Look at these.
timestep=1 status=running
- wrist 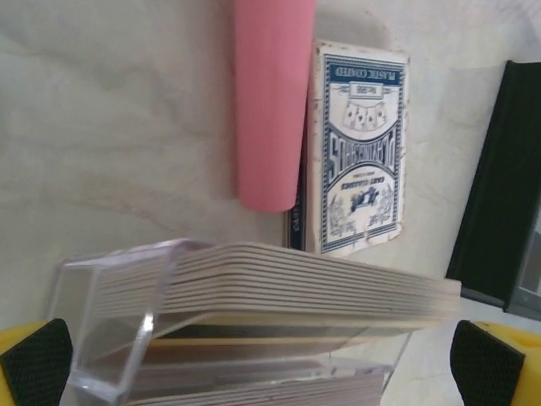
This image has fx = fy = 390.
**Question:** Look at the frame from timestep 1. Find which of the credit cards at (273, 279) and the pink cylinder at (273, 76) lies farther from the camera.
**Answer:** the pink cylinder

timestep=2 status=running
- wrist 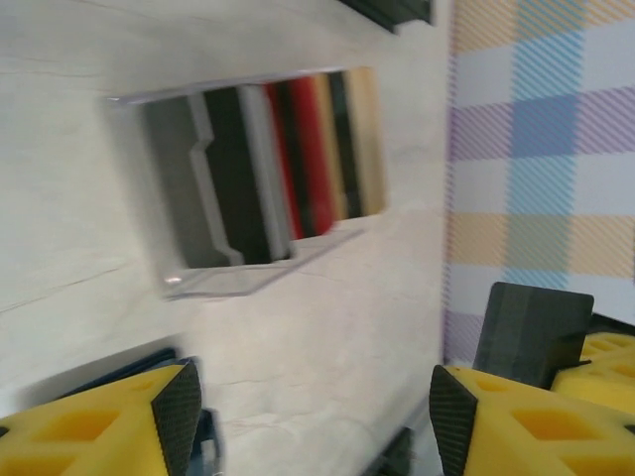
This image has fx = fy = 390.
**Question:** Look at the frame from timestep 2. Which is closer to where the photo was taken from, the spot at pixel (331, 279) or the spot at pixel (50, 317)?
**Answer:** the spot at pixel (50, 317)

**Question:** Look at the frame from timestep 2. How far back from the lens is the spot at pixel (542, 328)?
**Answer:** 14.9 cm

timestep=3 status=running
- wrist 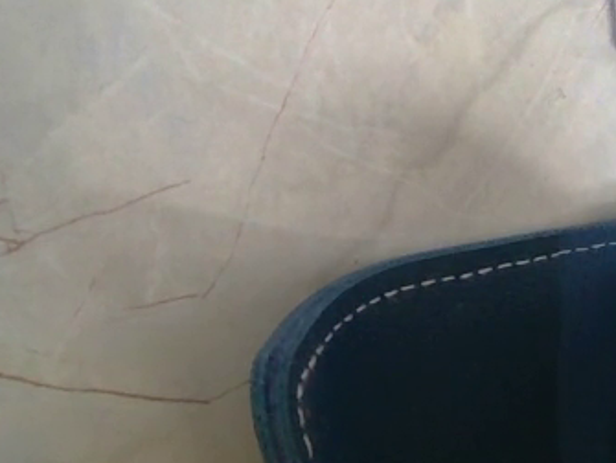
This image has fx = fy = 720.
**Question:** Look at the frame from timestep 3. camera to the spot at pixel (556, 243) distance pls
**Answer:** 9.4 cm

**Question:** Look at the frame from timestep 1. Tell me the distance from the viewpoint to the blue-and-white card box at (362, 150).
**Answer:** 17.3 cm

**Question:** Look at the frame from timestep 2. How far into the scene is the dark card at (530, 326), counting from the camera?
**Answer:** 14.9 cm

